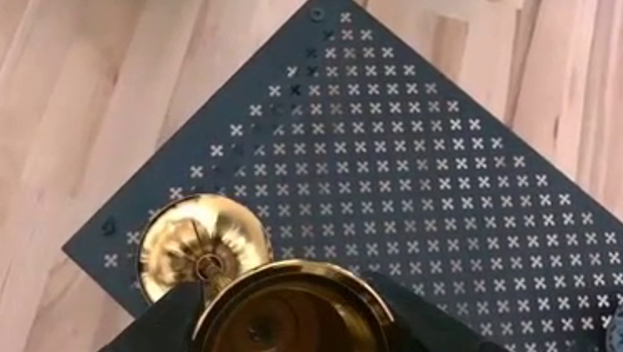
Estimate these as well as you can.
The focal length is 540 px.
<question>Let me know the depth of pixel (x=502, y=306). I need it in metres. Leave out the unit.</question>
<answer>0.301</answer>
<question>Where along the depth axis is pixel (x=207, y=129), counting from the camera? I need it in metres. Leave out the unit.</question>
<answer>0.290</answer>
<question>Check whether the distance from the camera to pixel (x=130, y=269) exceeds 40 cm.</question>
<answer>No.</answer>
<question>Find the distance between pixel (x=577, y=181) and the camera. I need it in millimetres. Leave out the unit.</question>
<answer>492</answer>
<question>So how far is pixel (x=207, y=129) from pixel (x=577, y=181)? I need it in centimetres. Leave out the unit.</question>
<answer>34.4</answer>
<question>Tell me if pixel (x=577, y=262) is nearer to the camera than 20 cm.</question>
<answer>No.</answer>
